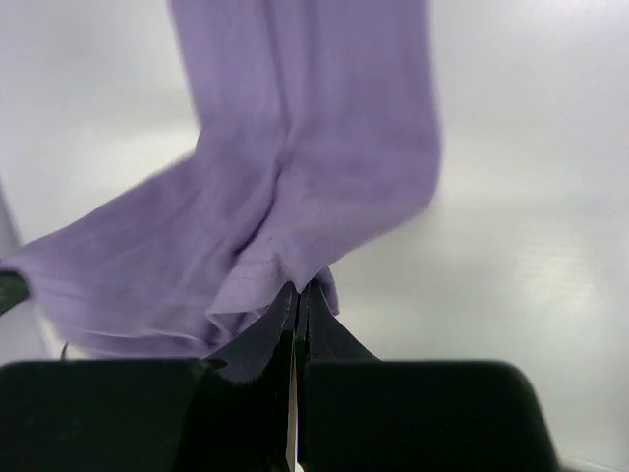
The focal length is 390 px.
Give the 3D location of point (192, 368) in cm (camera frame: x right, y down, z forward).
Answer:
(-1.1, 1.2, 3.4)

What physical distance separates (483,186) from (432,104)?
61 millimetres

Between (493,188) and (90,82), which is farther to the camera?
(90,82)

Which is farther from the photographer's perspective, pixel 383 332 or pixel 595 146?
pixel 383 332

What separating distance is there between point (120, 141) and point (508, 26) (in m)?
0.380

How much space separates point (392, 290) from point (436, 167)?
101 mm

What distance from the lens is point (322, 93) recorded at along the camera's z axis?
28.0cm

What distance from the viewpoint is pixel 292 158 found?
310mm

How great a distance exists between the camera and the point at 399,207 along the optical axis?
27.9cm

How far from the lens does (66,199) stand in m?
0.521

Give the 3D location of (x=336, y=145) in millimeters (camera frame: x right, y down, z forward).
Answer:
(16, -67, 288)

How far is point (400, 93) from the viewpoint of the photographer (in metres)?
0.256

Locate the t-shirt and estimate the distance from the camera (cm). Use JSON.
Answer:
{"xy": [314, 178], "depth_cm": 30.3}

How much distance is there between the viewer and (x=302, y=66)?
11.01 inches

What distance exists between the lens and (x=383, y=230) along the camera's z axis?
0.292 meters

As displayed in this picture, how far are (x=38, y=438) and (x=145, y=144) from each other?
0.416 m

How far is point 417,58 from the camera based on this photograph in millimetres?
245

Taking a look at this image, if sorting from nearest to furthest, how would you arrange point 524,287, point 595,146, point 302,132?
1. point 595,146
2. point 524,287
3. point 302,132
